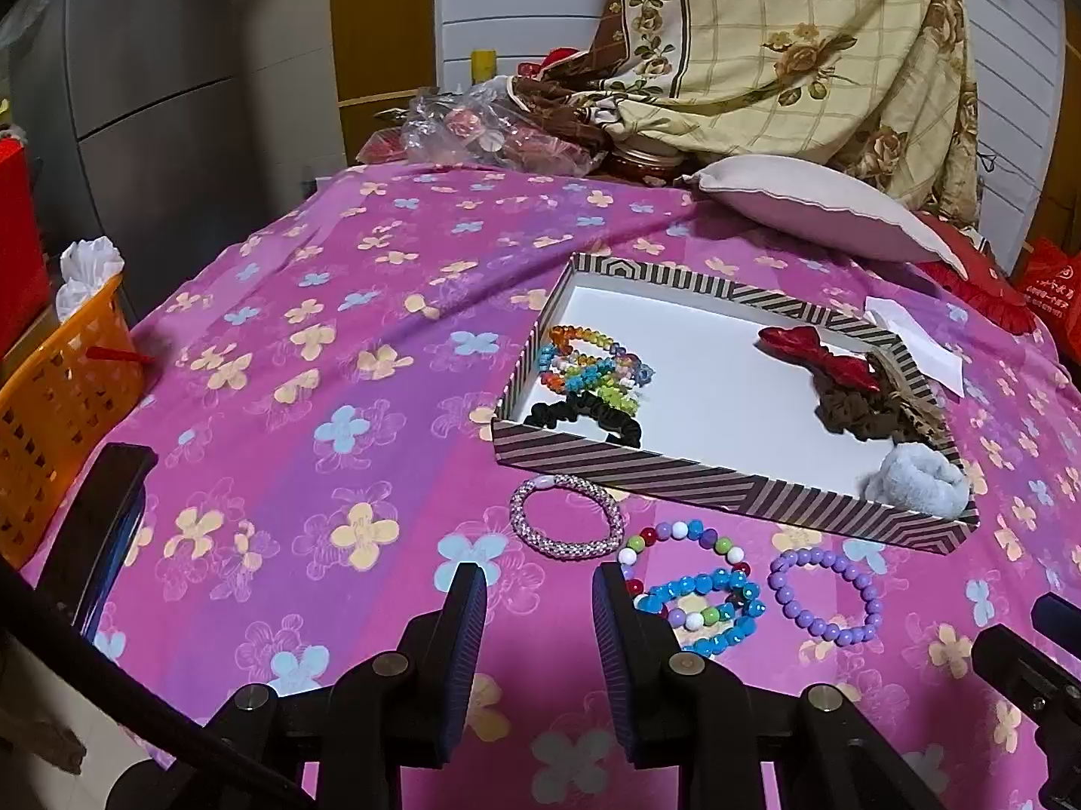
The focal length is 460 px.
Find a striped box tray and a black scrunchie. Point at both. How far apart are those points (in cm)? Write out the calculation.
Striped box tray: at (522, 446), depth ≈ 26.0 cm
Black scrunchie: at (580, 405), depth ≈ 29.6 cm
Difference across the image ≈ 4.5 cm
Depth difference = 29.6 - 26.0 = 3.6 cm
Total distance = √(difference across the image² + depth difference²) = √(4.5² + 3.6²) = 5.8 cm
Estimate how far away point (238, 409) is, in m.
0.303
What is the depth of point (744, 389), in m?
0.329
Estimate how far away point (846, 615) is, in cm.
21.2
